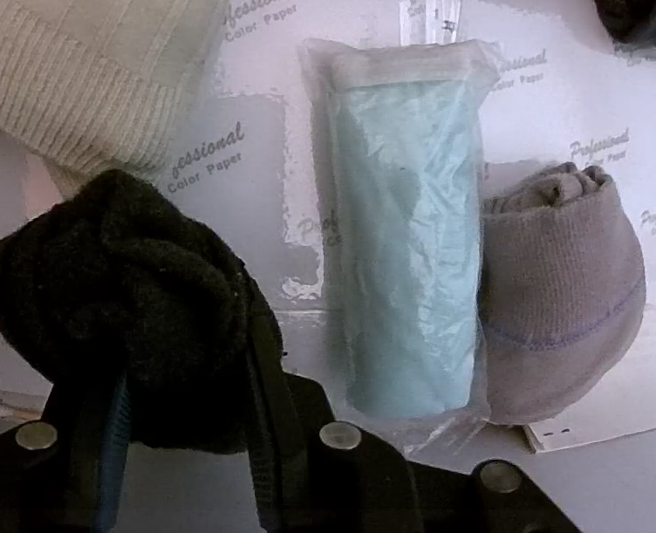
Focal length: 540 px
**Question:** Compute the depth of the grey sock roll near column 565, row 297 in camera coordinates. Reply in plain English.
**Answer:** 6.4 inches from the camera.

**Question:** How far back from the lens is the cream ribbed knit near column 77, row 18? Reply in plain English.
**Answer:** The camera is 3.7 inches from the cream ribbed knit near column 77, row 18.

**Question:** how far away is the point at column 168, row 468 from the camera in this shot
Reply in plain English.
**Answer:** Approximately 6.2 inches.

